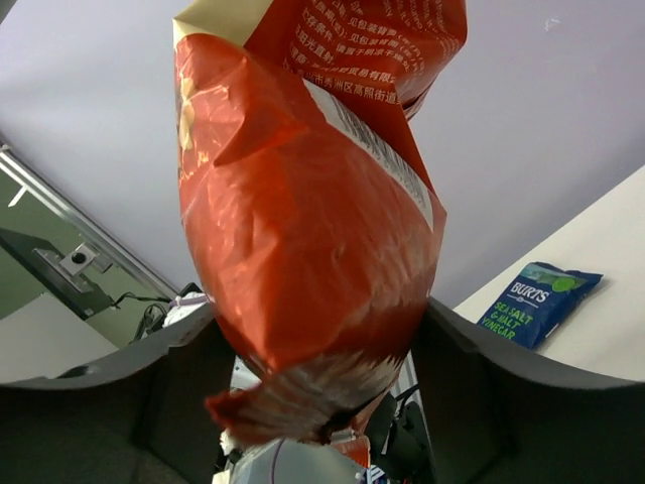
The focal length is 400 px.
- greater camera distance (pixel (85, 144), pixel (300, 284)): pixel (85, 144)
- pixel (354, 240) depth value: 78 mm
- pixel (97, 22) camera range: 660 mm
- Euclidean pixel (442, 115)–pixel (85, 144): 656 mm
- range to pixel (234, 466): 945 mm
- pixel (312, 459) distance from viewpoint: 735 mm
